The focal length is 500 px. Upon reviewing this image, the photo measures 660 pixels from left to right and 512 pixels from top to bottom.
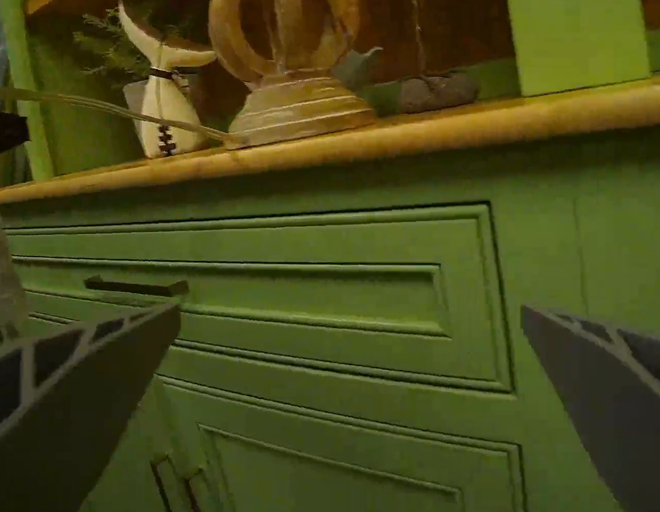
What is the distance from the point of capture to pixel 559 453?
0.343 m

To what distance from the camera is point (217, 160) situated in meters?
0.392

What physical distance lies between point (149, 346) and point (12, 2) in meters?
0.949

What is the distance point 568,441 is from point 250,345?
27.6 centimetres

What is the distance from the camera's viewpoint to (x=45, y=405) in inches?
2.81

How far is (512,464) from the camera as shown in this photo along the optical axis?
366mm

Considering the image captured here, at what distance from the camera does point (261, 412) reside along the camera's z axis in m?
0.495

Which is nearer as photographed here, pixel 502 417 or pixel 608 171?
pixel 608 171

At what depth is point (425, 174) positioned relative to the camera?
327 millimetres

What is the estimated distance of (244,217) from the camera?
0.430 metres

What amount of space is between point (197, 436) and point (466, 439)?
12.66 inches

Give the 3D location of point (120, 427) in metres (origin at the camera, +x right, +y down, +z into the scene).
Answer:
(-0.037, 0.031, 0.090)

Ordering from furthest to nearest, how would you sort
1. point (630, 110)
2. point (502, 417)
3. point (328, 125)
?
point (328, 125) > point (502, 417) > point (630, 110)

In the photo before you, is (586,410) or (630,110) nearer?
(586,410)

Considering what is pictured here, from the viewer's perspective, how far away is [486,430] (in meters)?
0.369

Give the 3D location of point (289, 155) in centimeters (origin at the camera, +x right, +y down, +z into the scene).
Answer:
(-3.0, -7.0, 35.4)

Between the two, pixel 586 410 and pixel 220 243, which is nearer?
pixel 586 410

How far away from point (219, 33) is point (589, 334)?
401mm

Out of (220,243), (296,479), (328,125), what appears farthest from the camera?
(296,479)

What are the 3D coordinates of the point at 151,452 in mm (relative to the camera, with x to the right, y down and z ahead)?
(-224, 250, 643)

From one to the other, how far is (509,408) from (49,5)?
2.954ft

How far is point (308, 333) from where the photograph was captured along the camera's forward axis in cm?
43.1

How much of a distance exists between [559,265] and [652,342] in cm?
23.8
